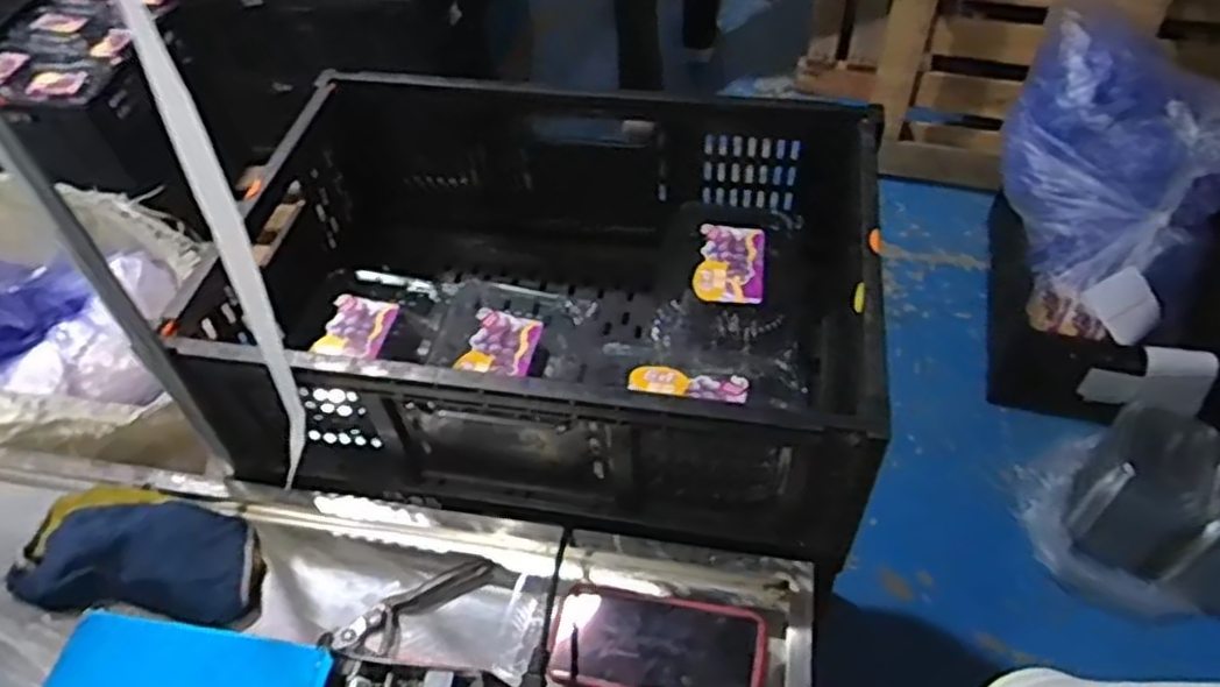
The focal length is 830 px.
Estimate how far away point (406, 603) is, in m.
0.695
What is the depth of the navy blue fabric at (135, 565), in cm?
73.2
